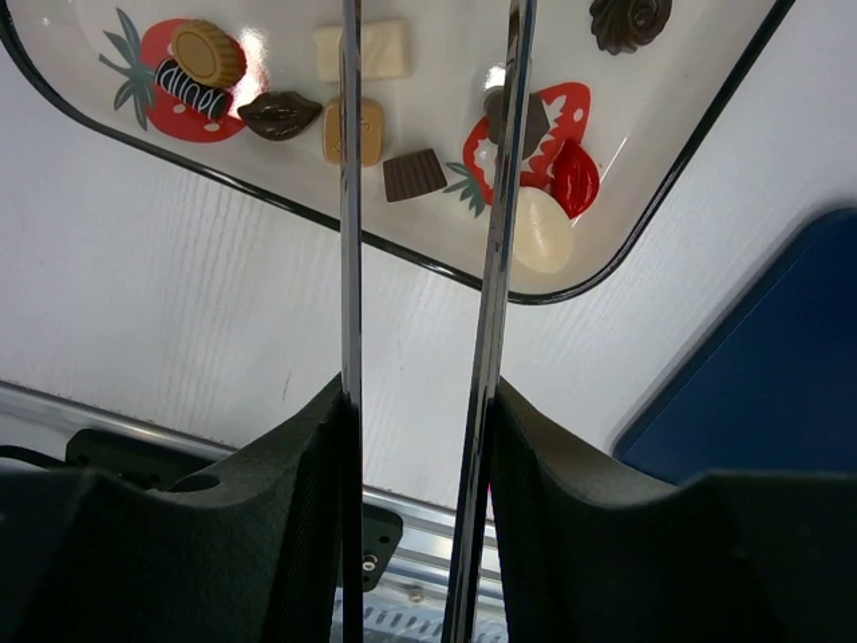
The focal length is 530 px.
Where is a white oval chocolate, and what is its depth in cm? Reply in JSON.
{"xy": [542, 247], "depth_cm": 22.6}
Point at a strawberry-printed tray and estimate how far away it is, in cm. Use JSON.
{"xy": [640, 107], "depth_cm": 21.5}
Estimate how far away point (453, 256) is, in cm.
23.8
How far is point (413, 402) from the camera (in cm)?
28.9
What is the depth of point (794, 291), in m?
0.26
